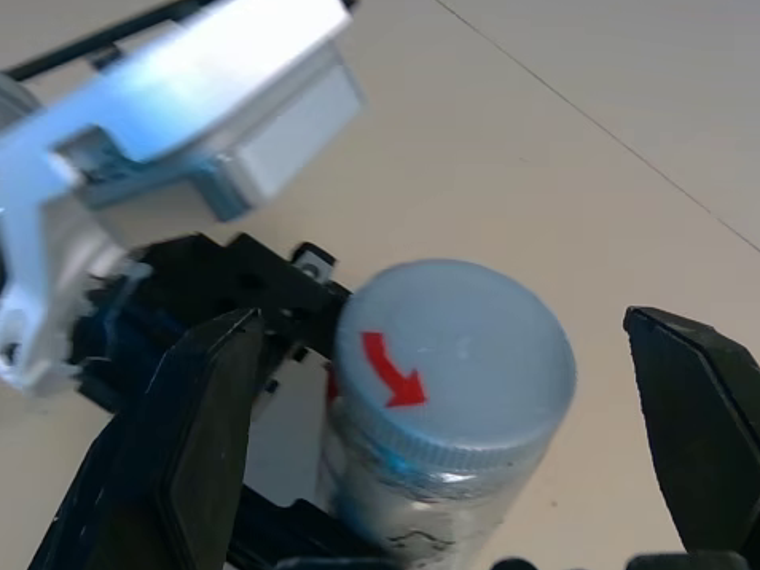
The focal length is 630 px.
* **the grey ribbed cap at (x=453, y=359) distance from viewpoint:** 13.3cm.
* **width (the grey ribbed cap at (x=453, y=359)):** 5.1cm.
